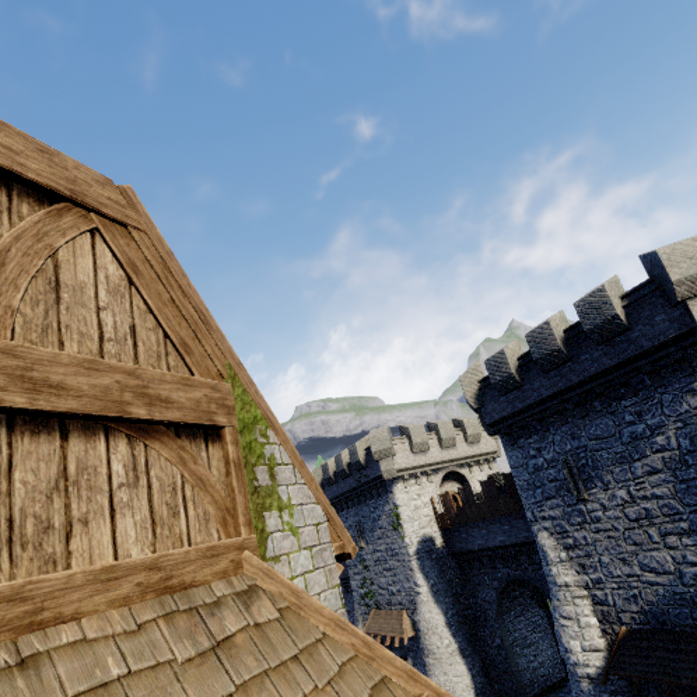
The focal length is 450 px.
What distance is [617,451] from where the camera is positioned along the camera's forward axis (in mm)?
15891

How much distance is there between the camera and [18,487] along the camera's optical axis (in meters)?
2.40

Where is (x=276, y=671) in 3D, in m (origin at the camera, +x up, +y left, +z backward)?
(-1.96, 0.43, -2.60)

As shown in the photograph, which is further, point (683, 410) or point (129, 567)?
point (683, 410)

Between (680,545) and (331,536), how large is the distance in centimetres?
1581

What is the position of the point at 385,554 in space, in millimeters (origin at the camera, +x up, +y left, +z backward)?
(-14315, -2616, -29674)

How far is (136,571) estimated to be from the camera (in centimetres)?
257

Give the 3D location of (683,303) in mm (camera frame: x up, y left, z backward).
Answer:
(1392, -10648, -13673)

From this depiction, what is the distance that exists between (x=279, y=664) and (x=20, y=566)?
1527 mm

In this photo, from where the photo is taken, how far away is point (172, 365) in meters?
3.58

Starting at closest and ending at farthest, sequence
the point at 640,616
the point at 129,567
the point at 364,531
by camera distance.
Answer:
the point at 129,567 → the point at 640,616 → the point at 364,531

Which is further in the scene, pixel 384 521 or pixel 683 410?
pixel 384 521

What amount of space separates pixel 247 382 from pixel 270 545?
1.39 meters

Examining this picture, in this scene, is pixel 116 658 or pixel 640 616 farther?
pixel 640 616

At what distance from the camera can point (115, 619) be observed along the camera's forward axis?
7.67 ft

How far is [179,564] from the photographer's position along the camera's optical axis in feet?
9.19

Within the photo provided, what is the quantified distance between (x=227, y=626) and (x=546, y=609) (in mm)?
31040

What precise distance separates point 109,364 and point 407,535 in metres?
27.9

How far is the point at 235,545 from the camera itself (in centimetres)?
320

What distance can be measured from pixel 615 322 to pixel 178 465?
1611cm

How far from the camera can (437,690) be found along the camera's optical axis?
301cm

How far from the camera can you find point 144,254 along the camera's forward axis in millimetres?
3764

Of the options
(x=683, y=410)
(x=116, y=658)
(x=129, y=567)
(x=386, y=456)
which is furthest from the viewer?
(x=386, y=456)
